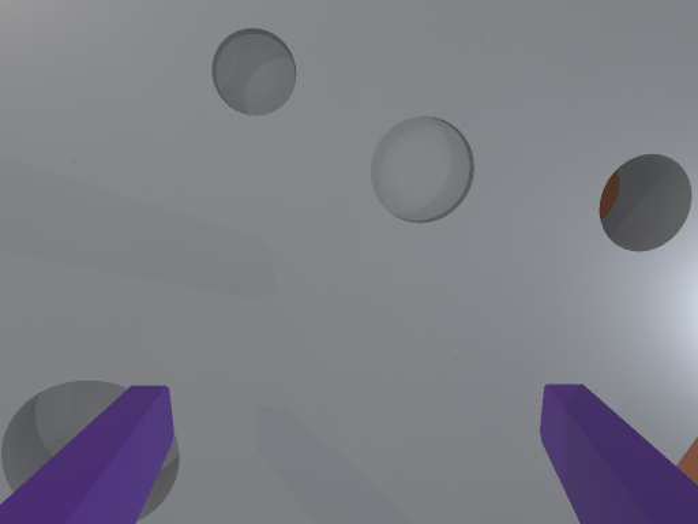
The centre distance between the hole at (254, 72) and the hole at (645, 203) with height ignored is 95 millimetres.
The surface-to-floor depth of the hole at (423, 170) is 3 millimetres.
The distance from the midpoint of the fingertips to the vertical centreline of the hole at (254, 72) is 64 millimetres.
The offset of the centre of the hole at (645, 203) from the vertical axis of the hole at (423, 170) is 55 millimetres.
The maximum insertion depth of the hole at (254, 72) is 8 millimetres.
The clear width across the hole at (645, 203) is 23 millimetres.
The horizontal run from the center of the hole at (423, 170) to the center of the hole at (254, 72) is 42 millimetres.
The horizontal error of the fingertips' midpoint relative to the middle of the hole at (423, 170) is 45 millimetres.
